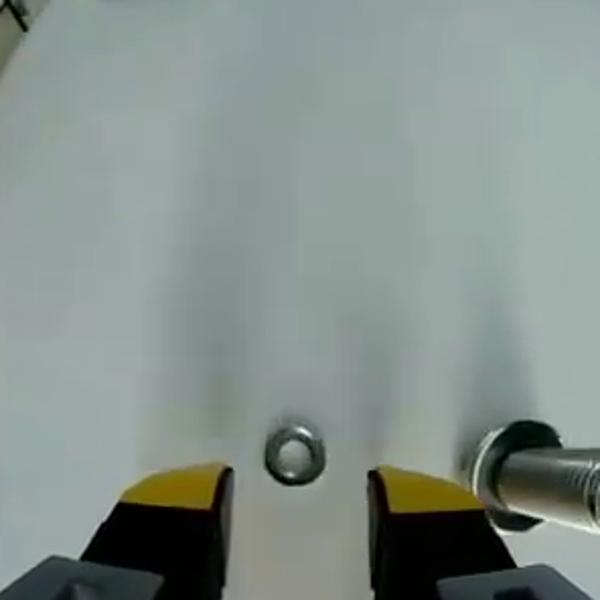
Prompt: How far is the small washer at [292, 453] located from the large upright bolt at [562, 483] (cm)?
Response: Around 8.1 cm, point to point.

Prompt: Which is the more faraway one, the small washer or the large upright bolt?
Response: The small washer is further away.

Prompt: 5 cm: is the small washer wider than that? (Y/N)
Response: N.

